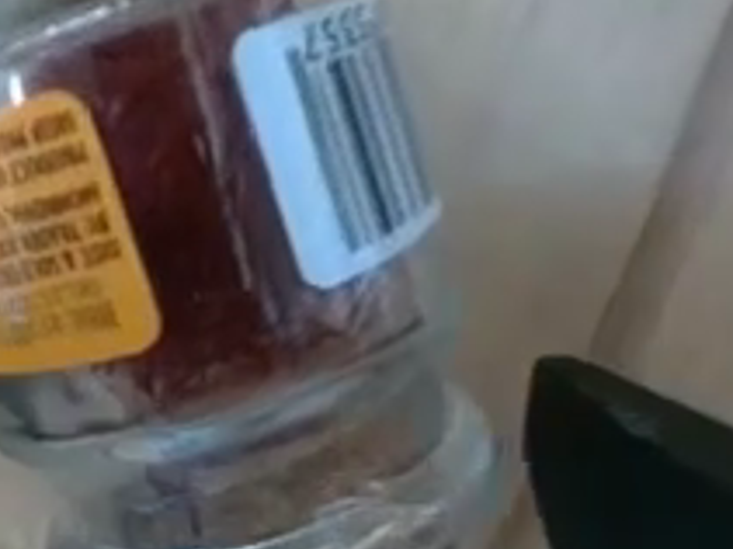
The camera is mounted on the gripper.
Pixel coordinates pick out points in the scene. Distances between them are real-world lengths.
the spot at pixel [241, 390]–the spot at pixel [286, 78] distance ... 0.02 meters
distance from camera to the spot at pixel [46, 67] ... 0.07 meters
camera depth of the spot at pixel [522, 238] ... 0.12 meters
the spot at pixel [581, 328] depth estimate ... 0.12 meters
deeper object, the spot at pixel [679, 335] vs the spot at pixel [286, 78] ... The spot at pixel [679, 335]
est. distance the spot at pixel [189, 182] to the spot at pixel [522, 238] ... 0.05 meters
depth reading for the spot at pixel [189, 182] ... 0.07 meters
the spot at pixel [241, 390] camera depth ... 0.08 meters
